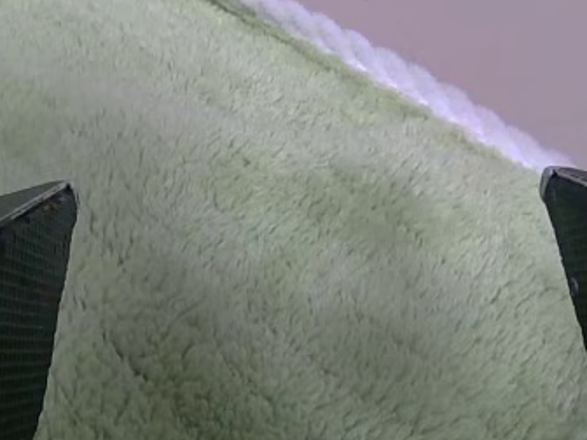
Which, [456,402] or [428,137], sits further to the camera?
[428,137]

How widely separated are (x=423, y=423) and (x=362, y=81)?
9.7 centimetres

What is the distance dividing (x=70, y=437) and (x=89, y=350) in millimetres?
16

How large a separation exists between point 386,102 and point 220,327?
0.08 meters

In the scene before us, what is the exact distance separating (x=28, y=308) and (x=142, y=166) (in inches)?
2.91

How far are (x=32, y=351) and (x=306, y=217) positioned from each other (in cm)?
7.9

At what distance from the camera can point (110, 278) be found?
0.437ft

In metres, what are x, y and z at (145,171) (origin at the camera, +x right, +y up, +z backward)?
(-0.033, 0.011, -0.153)

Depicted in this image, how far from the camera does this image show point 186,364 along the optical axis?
0.12 metres

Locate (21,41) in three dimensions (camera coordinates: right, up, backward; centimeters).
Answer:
(-7.3, 4.8, -17.6)

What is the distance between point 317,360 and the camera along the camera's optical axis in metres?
0.13

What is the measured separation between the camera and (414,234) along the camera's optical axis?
6.07 inches

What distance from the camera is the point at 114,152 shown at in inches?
6.09

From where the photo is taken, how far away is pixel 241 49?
189mm

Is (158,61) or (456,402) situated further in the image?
(158,61)

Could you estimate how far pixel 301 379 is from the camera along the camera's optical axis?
0.418ft

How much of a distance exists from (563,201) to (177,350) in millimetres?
70

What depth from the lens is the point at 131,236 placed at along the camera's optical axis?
0.14 m

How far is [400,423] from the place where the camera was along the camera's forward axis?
12.5 cm

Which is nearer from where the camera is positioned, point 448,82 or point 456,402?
point 456,402

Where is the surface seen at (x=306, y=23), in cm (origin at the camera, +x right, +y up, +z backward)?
(0.4, 5.8, -19.9)
